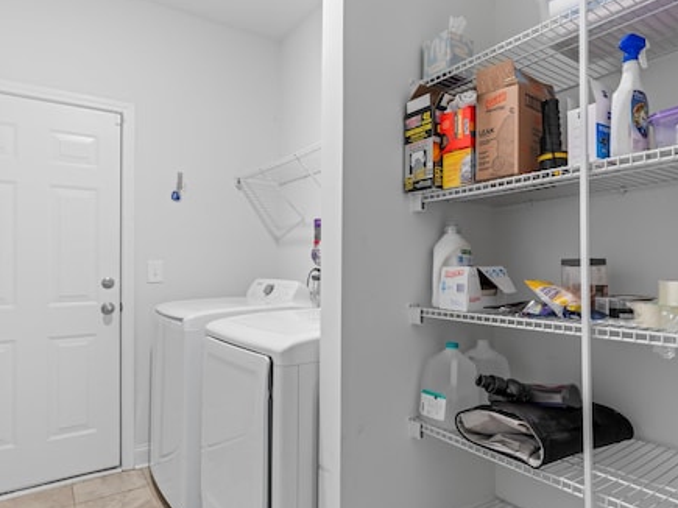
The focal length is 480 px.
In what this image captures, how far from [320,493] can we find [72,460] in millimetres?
1952

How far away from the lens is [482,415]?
126 cm

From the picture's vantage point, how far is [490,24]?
1684 millimetres

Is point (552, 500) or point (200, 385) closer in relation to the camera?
point (552, 500)

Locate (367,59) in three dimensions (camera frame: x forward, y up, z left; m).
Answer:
(1.39, 0.56, -0.08)

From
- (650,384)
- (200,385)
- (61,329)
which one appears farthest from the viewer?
(61,329)

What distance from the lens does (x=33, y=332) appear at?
8.72 feet

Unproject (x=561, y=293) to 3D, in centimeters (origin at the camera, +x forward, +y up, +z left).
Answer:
(112, -10, -54)

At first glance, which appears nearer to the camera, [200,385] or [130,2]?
[200,385]

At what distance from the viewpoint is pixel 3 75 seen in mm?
2628

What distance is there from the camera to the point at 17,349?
8.60 ft

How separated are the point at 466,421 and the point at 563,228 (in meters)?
0.67

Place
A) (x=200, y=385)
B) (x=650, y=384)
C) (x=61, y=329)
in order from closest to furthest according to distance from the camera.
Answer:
(x=650, y=384) → (x=200, y=385) → (x=61, y=329)

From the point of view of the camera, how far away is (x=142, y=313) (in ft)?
9.67

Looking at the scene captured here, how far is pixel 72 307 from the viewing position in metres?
2.75

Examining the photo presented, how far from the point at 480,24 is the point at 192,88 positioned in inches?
81.5

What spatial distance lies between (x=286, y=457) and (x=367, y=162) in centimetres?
88

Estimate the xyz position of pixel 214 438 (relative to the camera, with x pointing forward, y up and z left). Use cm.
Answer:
(175, -66, 44)

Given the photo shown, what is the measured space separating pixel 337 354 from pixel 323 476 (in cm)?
37

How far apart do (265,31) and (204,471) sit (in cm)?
275

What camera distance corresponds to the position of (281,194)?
10.9ft

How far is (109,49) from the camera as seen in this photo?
9.51 ft
